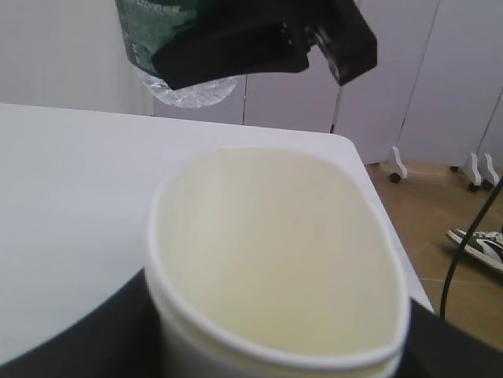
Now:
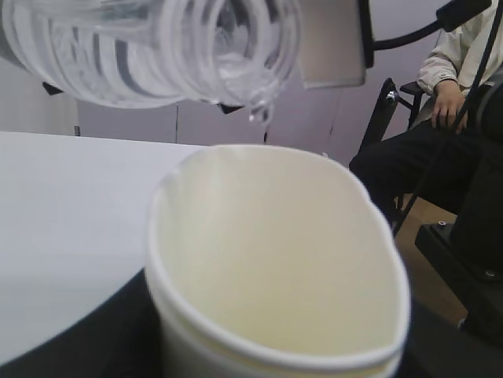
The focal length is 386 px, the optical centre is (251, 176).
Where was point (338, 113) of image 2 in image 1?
[412, 104]
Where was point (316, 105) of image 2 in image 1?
[388, 97]
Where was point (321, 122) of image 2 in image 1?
[393, 114]
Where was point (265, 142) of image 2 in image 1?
[332, 134]
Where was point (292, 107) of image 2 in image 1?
[362, 98]
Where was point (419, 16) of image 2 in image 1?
out of view
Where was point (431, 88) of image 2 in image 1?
out of view
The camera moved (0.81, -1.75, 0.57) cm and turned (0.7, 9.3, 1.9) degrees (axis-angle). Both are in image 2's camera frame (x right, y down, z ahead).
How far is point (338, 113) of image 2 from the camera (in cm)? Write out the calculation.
In image 1: (412, 104)
Lens distortion: small
With the camera's turn undone = (412, 104) rotated by (-0.7, -9.3, -1.9) degrees = (340, 108)
Shift in y = 108 - 113 = -5 px, too small to triangulate
Estimated depth ≈ 180.5 cm
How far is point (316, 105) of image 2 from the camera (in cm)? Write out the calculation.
In image 1: (388, 97)
Lens distortion: small
With the camera's turn undone = (388, 97) rotated by (-0.7, -9.3, -1.9) degrees = (318, 102)
Shift in y = 102 - 105 = -3 px, too small to triangulate
Estimated depth ≈ 174.7 cm
